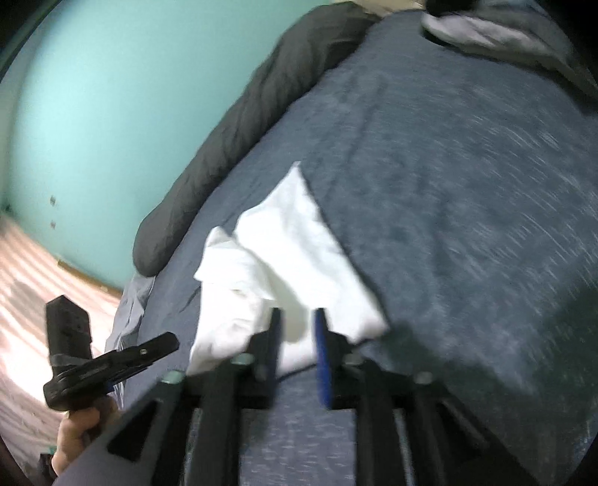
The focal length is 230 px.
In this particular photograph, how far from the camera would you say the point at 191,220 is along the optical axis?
1045mm

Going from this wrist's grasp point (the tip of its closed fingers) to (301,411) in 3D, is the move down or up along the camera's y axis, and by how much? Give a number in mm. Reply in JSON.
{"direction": "down", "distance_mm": 96}

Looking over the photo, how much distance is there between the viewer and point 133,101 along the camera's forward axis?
0.814m

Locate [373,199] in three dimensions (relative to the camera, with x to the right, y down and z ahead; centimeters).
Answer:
(8.1, -6.0, 23.0)

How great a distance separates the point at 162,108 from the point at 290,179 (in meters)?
1.102

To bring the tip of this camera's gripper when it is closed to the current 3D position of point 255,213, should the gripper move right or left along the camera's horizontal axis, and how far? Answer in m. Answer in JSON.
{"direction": "left", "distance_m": 0.076}

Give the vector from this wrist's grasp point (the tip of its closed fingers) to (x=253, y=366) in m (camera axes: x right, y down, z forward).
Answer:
(-0.017, 0.005, -0.051)

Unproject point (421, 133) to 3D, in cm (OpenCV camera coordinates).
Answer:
(14.3, -14.2, 21.1)

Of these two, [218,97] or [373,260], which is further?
[218,97]

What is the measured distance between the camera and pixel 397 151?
23.4 cm

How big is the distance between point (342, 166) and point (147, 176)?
51.38 inches

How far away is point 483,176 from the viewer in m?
0.131

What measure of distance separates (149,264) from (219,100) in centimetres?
100.1

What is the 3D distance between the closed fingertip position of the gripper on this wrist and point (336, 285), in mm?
80

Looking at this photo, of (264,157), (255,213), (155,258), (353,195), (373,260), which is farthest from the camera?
(155,258)

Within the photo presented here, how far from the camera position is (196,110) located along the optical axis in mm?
948

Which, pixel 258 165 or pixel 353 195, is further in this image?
pixel 258 165

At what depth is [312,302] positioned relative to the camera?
213mm

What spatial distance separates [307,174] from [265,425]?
14.41 inches

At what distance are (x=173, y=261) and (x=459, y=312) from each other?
1.083 metres

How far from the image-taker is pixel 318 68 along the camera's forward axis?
667mm

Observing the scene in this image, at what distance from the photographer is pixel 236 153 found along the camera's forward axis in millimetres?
888

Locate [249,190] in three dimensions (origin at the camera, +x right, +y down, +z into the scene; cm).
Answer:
(-12.6, -17.1, 57.8)

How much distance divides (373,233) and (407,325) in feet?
0.321

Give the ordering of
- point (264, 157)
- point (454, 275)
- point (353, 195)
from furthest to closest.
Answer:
point (264, 157) > point (353, 195) > point (454, 275)

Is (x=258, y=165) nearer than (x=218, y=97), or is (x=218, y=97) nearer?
(x=258, y=165)

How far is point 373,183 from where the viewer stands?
0.242 m
